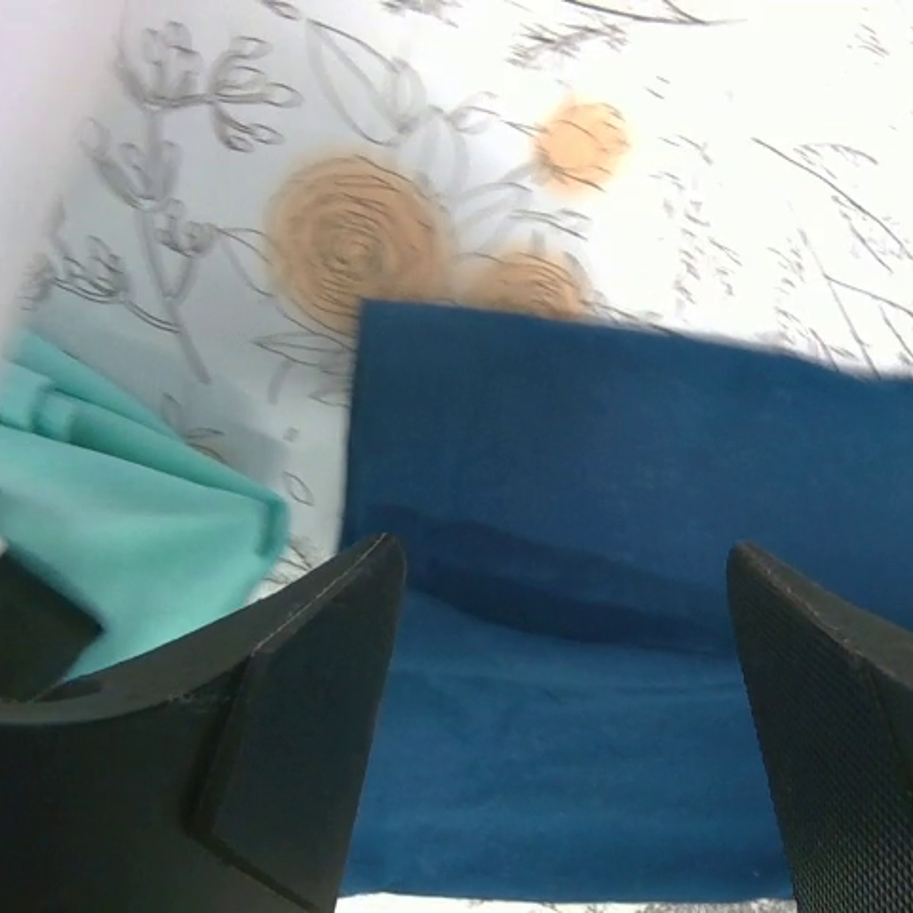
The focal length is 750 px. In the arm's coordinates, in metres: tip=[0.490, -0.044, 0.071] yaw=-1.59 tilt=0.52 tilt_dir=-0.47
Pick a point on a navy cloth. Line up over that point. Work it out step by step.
Navy cloth: at (569, 476)
Where the gripper would land: (514, 457)
Error right in the picture ≈ 0.015 m
Error up in the picture ≈ -0.007 m
Picture right, in the arm's axes = (cos(yaw), sin(yaw)) = (cos(-1.59), sin(-1.59)) = (-0.019, -1.000)
Picture up, in the arm's axes = (-sin(yaw), cos(yaw)) = (1.000, -0.019)
Move = error right * picture right + error up * picture up = 0.015 * (-0.019, -1.000) + (-0.007) * (1.000, -0.019) = (-0.007, -0.015) m
New position = tip + move = (0.490, -0.044) + (-0.007, -0.015) = (0.483, -0.059) m
Length of the move = sqrt((-0.007)^2 + (-0.015)^2) = 0.017 m
Lined up already (within 0.02 m)? 0.017 < 0.02, so yes
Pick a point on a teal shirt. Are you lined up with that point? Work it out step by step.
Teal shirt: at (147, 531)
Where the gripper would land: (514, 457)
Error right in the picture ≈ -0.083 m
Error up in the picture ≈ -0.001 m
Picture right, in the arm's axes = (cos(yaw), sin(yaw)) = (cos(-1.59), sin(-1.59)) = (-0.019, -1.000)
Picture up, in the arm's axes = (-sin(yaw), cos(yaw)) = (1.000, -0.019)
Move = error right * picture right + error up * picture up = -0.083 * (-0.019, -1.000) + (-0.001) * (1.000, -0.019) = (0.001, 0.083) m
New position = tip + move = (0.490, -0.044) + (0.001, 0.083) = (0.491, 0.039) m
Length of the move = sqrt(0.001^2 + 0.083^2) = 0.083 m
Lined up (within 0.02 m)? 0.083 >= 0.02, so no
